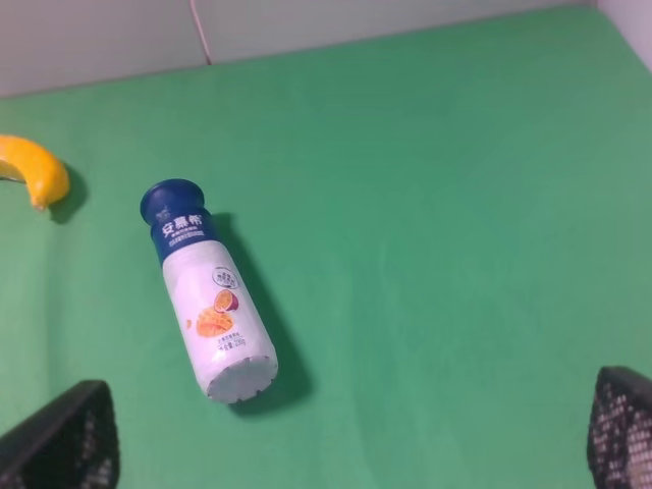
Question: If the robot pushed the bottle seen at <229, 346> sideways toward the banana, would it push to the left or right, as seen by the camera?
(A) left (B) right
Answer: A

Question: Does dragging the banana leftward take it away from the middle of the image?
(A) no (B) yes
Answer: B

Question: Using the usual image convention with the origin at the top-left corner, which has a greater row index: the banana or the bottle seen at <229, 346>?
(A) the banana (B) the bottle
Answer: B

